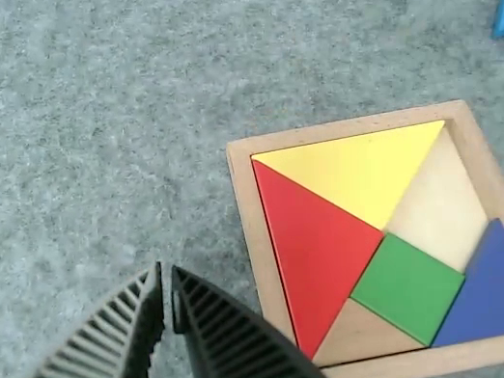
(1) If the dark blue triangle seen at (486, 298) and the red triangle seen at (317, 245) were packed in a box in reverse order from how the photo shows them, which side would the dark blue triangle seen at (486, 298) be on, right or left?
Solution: Left.
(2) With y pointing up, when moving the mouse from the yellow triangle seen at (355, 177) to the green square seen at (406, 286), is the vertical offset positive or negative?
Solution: Negative.
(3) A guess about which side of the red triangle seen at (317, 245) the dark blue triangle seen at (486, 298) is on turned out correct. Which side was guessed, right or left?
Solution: Right.
